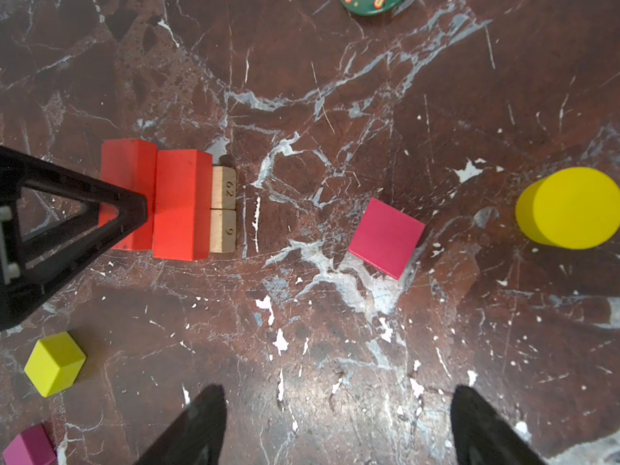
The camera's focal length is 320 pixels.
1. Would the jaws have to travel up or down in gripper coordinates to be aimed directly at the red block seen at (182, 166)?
Up
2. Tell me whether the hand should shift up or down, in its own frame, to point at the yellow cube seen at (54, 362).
Down
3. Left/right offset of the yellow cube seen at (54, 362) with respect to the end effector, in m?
Left: 0.201 m
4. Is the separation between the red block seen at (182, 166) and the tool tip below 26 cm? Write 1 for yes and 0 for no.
1
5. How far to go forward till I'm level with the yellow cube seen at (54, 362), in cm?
10.2 cm
